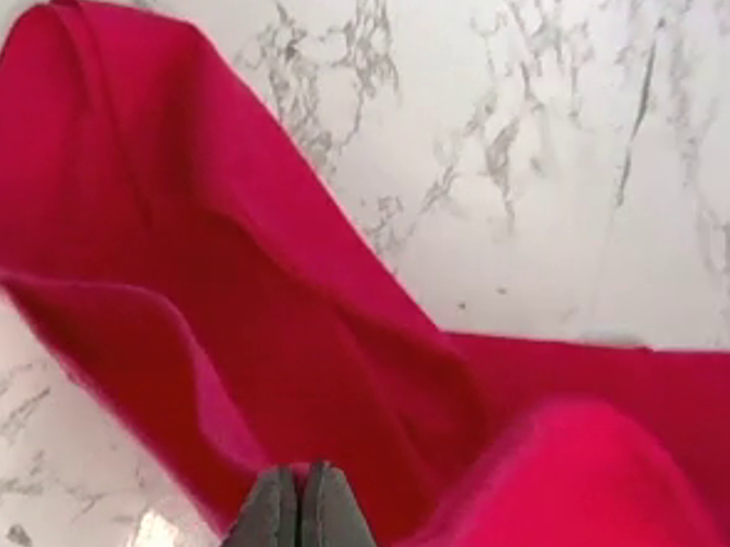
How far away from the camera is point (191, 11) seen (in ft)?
1.31

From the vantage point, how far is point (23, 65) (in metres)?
0.36

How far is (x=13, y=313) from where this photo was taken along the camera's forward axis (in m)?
0.36

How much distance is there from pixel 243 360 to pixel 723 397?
0.27m

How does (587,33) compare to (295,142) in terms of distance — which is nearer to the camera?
(295,142)

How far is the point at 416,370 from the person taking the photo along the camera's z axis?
1.348 ft

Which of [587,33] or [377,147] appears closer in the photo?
[377,147]

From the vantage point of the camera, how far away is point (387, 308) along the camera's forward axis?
1.327 feet

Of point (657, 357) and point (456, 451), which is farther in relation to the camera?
point (657, 357)

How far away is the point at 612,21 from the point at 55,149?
11.09 inches

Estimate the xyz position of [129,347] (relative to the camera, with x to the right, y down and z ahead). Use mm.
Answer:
(-86, 27, 350)

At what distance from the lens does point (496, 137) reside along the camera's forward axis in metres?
0.46

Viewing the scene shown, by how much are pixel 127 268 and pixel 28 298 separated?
3.9cm

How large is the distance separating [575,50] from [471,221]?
0.337ft

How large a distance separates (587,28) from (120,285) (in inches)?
10.53

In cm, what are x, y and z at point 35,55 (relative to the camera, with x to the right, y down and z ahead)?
(-12.4, -8.1, 36.5)

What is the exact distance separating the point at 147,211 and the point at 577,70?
0.23m

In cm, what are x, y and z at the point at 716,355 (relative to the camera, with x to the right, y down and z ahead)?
(18.3, 4.3, 51.3)

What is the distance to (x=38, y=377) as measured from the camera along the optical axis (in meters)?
0.36

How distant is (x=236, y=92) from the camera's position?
15.30 inches

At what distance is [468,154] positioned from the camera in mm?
454
